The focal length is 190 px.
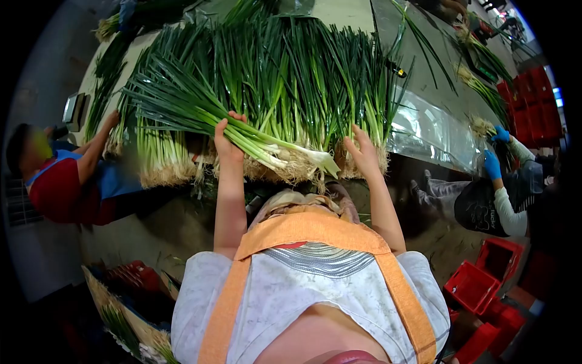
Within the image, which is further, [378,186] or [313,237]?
[378,186]

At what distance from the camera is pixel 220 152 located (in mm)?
394

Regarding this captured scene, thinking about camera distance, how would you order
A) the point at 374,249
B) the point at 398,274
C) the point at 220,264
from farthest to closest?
the point at 220,264 > the point at 374,249 > the point at 398,274

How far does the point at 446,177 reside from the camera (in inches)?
49.15

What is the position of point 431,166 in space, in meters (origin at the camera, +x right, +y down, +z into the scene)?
(1.243, -0.121, 1.255)

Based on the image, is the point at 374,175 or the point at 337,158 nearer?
the point at 374,175

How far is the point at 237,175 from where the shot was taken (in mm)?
407

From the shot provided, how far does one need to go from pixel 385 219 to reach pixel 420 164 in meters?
1.318

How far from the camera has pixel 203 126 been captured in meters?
0.387

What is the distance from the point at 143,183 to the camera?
55.1cm

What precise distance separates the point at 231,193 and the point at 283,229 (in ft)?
0.585

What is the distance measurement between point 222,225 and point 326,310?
275 mm

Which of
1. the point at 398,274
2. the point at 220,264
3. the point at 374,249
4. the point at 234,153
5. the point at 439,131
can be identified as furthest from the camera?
the point at 439,131

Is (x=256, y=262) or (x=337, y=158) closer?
(x=256, y=262)

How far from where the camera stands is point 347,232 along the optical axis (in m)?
0.265

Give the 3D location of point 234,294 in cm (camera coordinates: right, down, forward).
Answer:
(-6.5, 14.1, 19.4)

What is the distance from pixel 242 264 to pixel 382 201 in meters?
0.335

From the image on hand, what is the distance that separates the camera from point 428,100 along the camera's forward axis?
60.1 cm

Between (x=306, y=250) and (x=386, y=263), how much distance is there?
11.7 centimetres

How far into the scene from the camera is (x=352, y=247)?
23.9 cm

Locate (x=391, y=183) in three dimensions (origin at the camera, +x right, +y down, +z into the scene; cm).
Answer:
(90.6, 2.3, 143.2)

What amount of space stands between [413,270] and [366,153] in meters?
0.281

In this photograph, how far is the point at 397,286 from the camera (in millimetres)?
183
